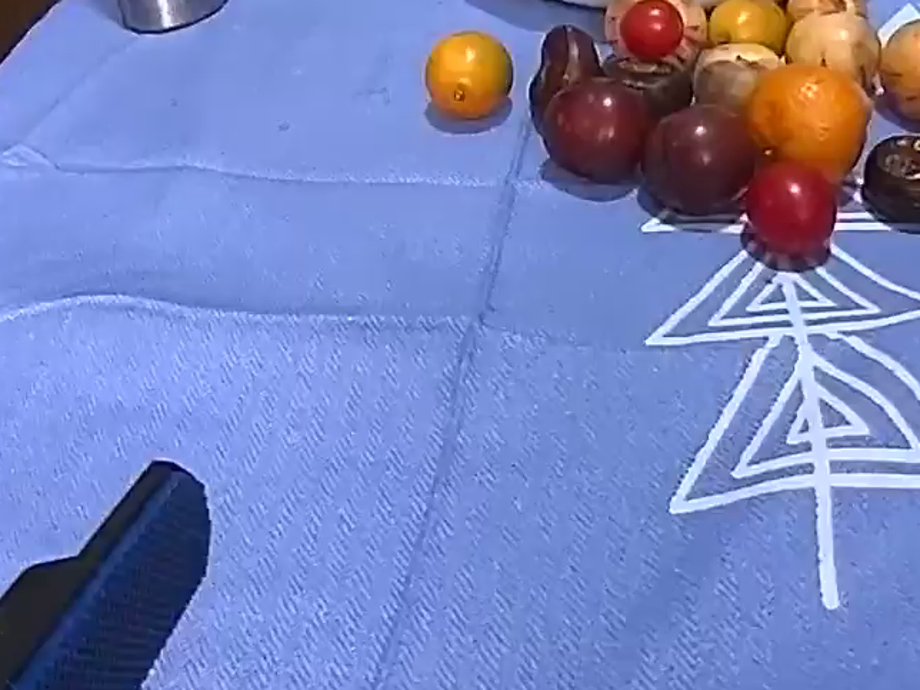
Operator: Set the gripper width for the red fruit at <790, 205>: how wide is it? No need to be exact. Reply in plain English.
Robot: I'd estimate 0.03 m.
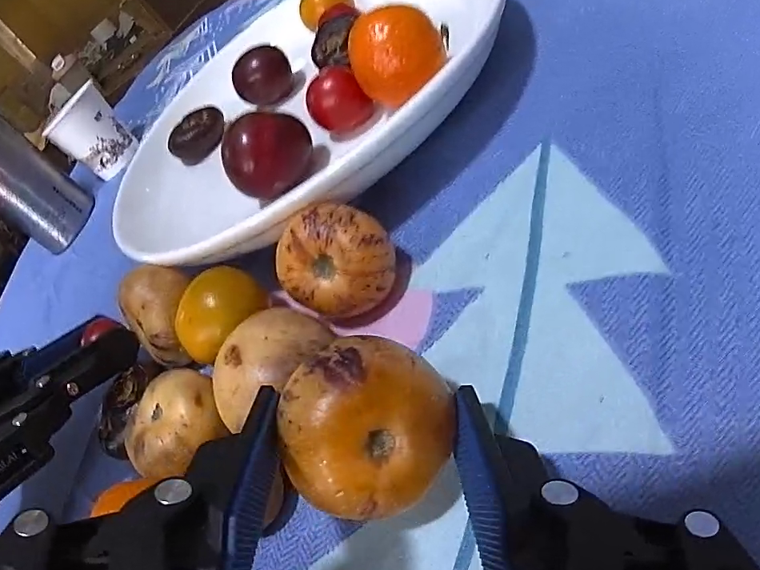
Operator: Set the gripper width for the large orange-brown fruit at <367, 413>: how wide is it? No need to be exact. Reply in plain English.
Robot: I'd estimate 0.04 m.
